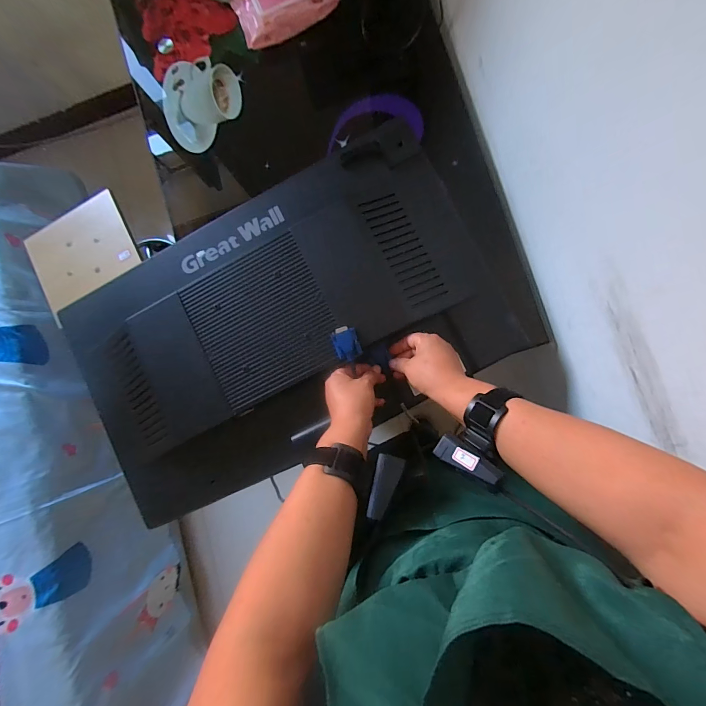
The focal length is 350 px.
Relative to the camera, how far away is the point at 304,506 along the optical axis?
0.33 meters

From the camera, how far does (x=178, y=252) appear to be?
1.833 ft

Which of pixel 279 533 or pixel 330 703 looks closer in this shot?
pixel 330 703

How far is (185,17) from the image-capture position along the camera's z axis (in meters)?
0.61

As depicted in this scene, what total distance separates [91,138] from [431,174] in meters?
1.35

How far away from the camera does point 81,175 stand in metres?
1.18

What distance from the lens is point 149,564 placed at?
1101mm

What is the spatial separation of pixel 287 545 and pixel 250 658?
3.06 inches

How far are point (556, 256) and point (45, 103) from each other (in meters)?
1.73

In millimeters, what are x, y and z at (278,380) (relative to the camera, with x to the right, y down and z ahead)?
(-106, 39, 494)

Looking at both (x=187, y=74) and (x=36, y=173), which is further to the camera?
(x=36, y=173)

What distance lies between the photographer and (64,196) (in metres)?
1.12

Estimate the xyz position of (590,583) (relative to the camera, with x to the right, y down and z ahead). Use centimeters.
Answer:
(14.2, 13.8, 20.8)

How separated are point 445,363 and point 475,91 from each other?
1.457 ft

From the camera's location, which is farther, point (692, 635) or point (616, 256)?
point (616, 256)

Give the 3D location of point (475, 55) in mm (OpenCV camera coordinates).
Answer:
(179, -433, 507)

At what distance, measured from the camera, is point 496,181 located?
0.56 metres

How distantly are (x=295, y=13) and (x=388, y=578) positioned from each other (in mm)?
798

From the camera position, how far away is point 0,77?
3.701ft

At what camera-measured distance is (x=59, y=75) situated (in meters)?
1.20

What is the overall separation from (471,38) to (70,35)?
1436mm

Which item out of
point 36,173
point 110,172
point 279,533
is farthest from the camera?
point 110,172

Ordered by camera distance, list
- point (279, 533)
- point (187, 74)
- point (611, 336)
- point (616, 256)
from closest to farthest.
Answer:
point (279, 533) → point (616, 256) → point (611, 336) → point (187, 74)
